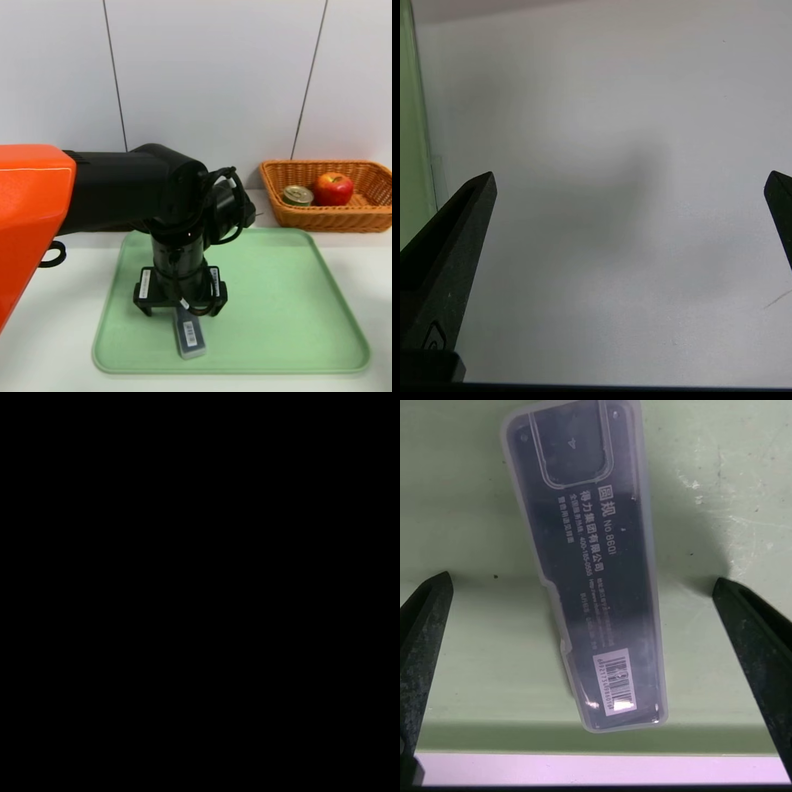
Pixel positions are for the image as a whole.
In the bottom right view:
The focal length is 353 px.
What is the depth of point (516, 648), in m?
0.143
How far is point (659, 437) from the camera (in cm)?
10.0
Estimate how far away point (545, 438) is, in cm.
8.8
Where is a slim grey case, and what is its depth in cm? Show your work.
Location: (598, 580)
Edge pixels: (539, 570), (654, 558)
Size in pixels = √((654 − 539)² + (570 − 558)²) = 116 px
Physical size ≈ 3.5 cm
Depth = focal length × physical size / size in pixels = 353 × 3.5 / 116 = 10.7 cm
